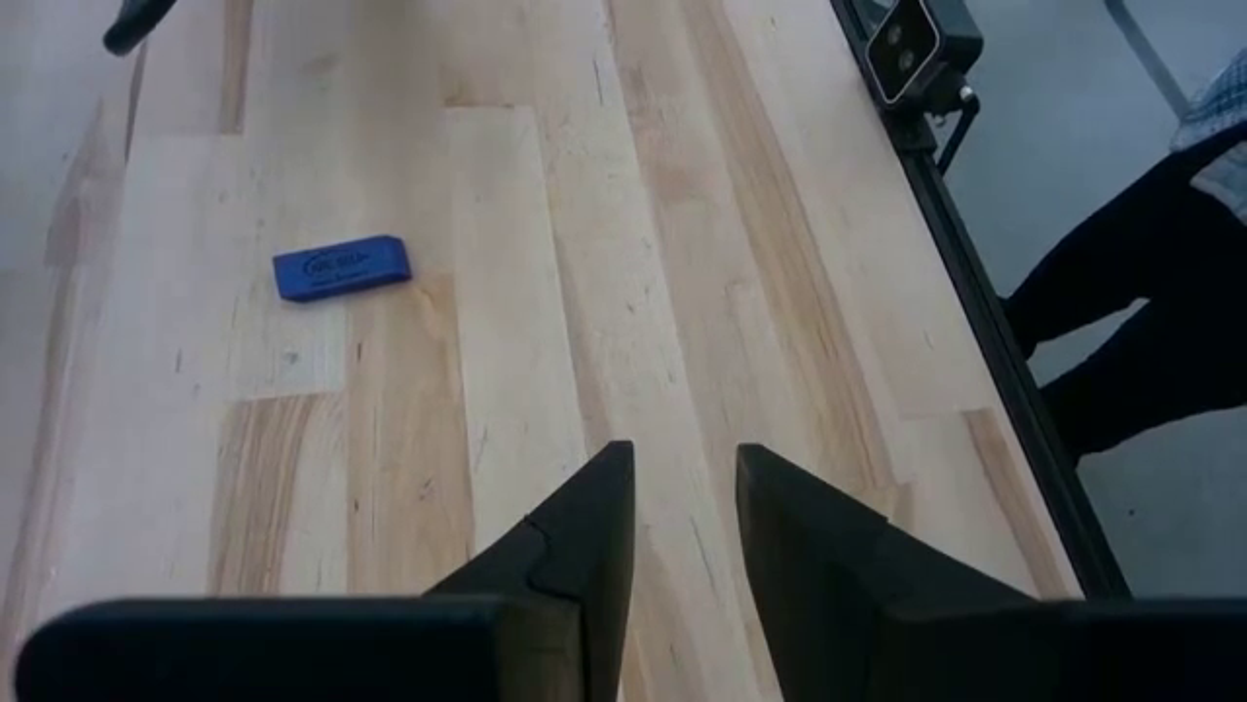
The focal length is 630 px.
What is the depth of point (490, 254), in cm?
26.8
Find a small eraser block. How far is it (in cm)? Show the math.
Position in the image: (326, 272)
Edge pixels: (278, 281), (406, 256)
Size in pixels = √((406 - 278)² + (281 - 256)²) = 130 px
Physical size ≈ 4.9 cm
Distance from the camera = focal length × physical size / size in pixels = 630 × 4.9 / 130 = 23.7 cm
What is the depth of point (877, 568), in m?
0.063
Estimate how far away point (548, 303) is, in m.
0.263
